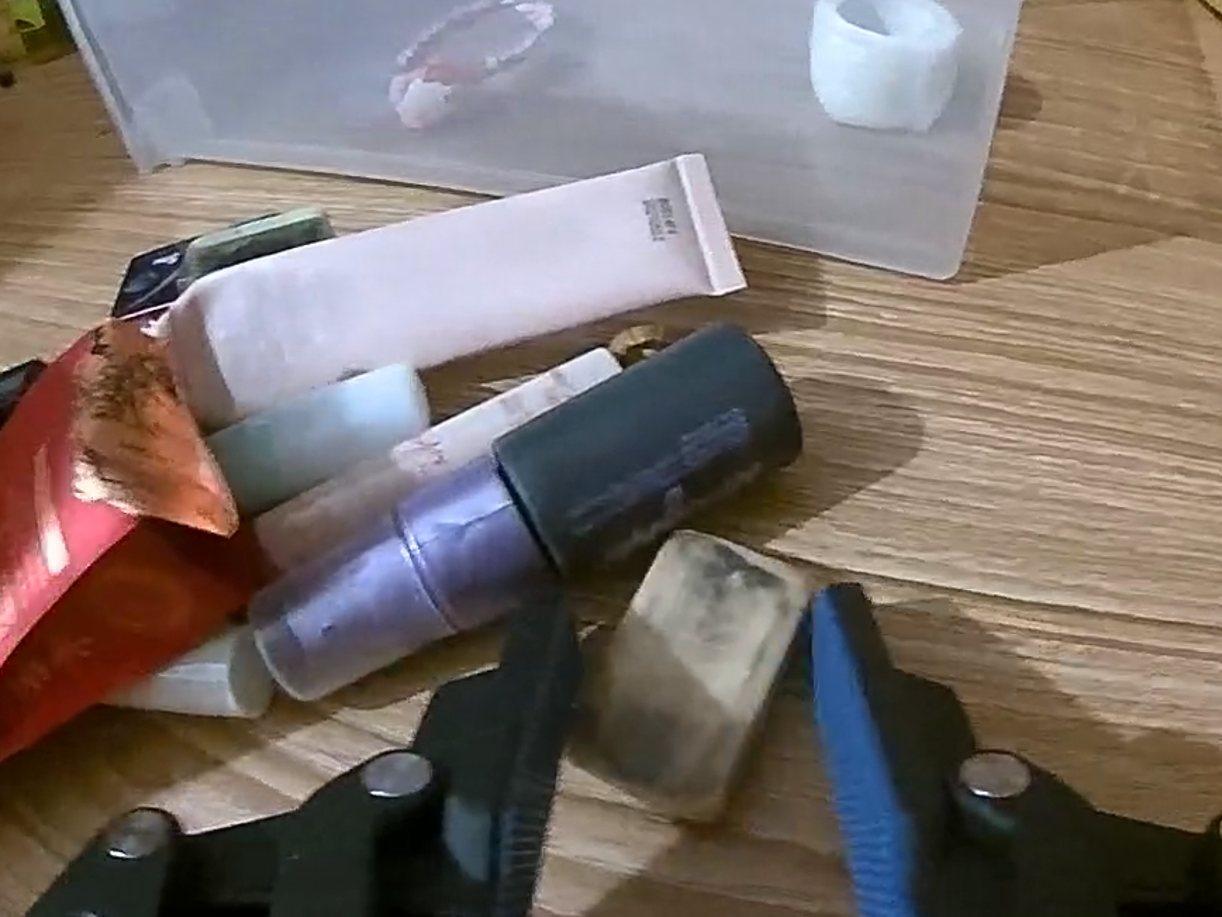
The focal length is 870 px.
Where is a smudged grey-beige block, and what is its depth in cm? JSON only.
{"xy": [696, 689], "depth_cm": 11.3}
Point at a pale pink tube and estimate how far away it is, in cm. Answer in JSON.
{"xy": [449, 309], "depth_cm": 16.2}
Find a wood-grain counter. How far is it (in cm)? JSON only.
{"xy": [1195, 450], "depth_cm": 14.6}
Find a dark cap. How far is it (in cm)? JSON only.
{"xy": [548, 527], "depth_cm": 12.2}
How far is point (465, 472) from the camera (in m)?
0.13
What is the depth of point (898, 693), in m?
0.09
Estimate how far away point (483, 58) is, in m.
0.17
